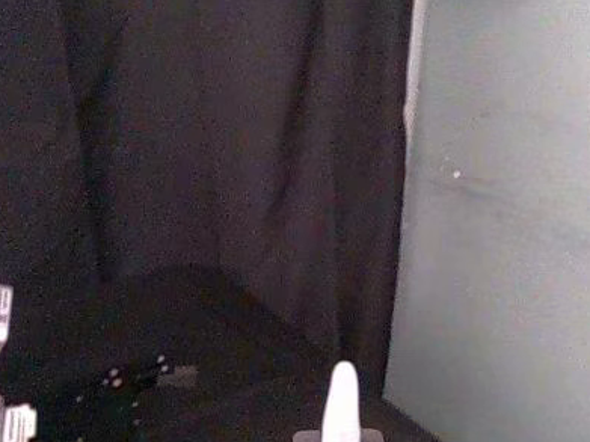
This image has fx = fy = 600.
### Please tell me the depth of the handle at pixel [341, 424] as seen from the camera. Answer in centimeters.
The camera is 14.5 centimeters from the handle at pixel [341, 424].

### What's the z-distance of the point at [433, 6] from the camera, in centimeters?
About 87.3 centimeters from the camera.

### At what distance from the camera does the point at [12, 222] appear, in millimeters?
It's 814 millimeters away.

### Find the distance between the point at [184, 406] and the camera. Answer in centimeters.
Looks like 65.6 centimeters.

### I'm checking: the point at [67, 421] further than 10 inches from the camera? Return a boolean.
True

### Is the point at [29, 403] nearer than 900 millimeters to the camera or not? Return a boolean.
True

